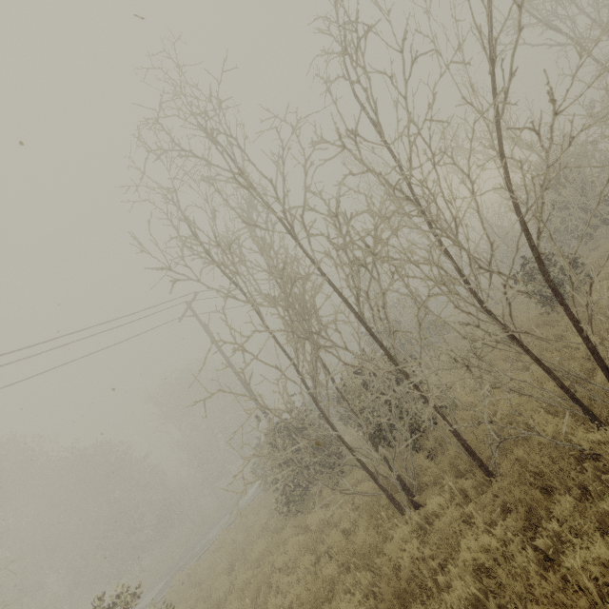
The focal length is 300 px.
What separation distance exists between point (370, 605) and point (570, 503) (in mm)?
3628

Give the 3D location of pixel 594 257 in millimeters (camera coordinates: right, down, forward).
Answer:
(12043, -1958, 12656)

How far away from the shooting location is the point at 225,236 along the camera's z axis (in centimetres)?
1162

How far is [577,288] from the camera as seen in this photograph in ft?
33.4

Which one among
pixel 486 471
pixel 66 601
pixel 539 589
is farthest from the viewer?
pixel 66 601

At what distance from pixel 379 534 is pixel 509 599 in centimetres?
319

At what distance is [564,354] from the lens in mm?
6934

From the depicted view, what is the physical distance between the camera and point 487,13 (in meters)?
4.21

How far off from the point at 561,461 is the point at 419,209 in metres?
4.40

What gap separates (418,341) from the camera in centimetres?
673

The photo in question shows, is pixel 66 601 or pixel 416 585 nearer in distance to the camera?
pixel 416 585

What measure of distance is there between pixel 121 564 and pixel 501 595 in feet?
103

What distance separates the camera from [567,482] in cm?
446

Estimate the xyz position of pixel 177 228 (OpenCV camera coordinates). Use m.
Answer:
(-3.53, -2.10, 8.45)

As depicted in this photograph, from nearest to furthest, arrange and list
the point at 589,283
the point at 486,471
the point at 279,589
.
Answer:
the point at 589,283
the point at 486,471
the point at 279,589

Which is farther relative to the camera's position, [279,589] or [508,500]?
[279,589]

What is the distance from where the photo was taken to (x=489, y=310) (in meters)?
5.01

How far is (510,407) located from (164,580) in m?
22.2

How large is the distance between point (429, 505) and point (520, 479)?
1.76 metres

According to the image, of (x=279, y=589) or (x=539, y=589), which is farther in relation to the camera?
(x=279, y=589)

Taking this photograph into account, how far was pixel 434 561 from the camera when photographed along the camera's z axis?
480 centimetres

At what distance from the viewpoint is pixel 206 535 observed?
21.2 metres
